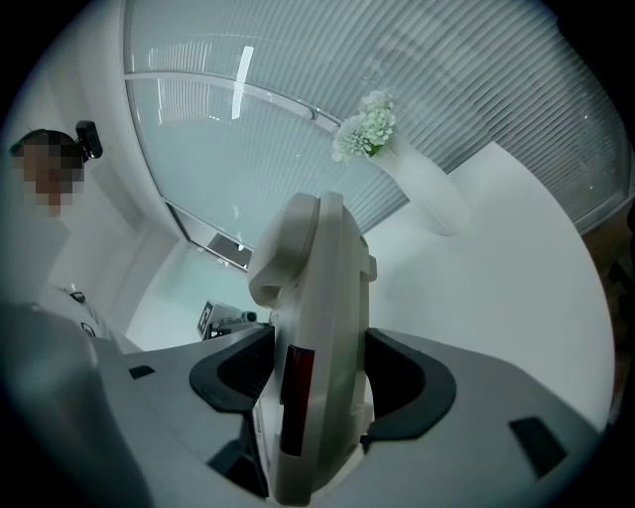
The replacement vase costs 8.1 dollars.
Prompt: Is the point at (374, 143) in excess of 10in from the lens?
Response: No.

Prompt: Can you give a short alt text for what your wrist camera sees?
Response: Gripper holding a white device near a vase

Prompt: Which object lies further away from the lens, the point at (244, 213) or the flowers at (364, 128)?
Response: The point at (244, 213).

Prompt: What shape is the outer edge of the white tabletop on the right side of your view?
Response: Curved and rounded

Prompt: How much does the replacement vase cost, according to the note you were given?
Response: The replacement vase costs 8.1 dollars.

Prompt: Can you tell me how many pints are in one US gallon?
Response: 8 pints

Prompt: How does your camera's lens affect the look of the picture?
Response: The wide fisheye-style lens bends straight lines and leaves the corners dark.

